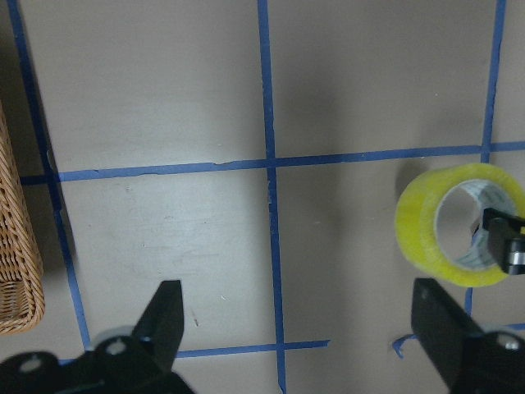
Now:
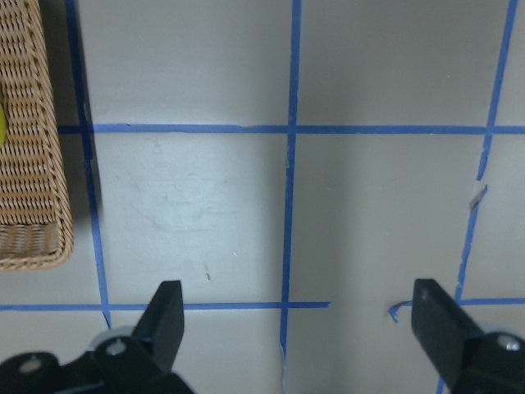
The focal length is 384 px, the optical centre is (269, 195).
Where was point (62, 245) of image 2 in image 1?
[32, 306]
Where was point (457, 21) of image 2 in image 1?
[441, 35]
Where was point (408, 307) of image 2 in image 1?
[413, 340]
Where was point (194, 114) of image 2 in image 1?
[164, 155]
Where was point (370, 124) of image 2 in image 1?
[355, 151]
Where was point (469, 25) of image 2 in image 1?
[455, 38]
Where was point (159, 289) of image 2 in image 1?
on the gripper
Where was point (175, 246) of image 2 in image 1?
hidden
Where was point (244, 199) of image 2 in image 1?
[227, 240]
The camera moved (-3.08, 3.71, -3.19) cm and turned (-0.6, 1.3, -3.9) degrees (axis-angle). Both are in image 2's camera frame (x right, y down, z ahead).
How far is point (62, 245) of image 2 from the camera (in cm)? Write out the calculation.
Match in image 1: (32, 306)
Lens distortion: small
Corrected for the turn = (32, 306) rotated by (0.6, -1.3, 3.9) degrees = (13, 286)
Shift in x = 13 − 62 = -49 px
Pixels from centre = 13 − 269 = -256 px
Depth = (focal length × move right − pixels from centre × move ahead) ÷ shift = (384 × (-3.08) − (-256) × (-3.19)) ÷ (-49) = (-1182.72 − 816.64) ÷ (-49) = -1999.36 ÷ (-49) = 40.8 cm
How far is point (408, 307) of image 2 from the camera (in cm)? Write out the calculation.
Match in image 1: (413, 340)
Lens distortion: small
Corrected for the turn = (413, 340) rotated by (0.6, -1.3, 3.9) degrees = (393, 343)
Shift in y = 343 − 307 = 36 px
Pixels from centre = 343 − 195 = 148 px
Depth = (focal length × move down − pixels from centre × move ahead) ÷ shift = (384 × 3.71 − 148 × (-3.19)) ÷ 36 = (1424.64 − (-472.12)) ÷ 36 = 1896.76 ÷ 36 = 52.7 cm
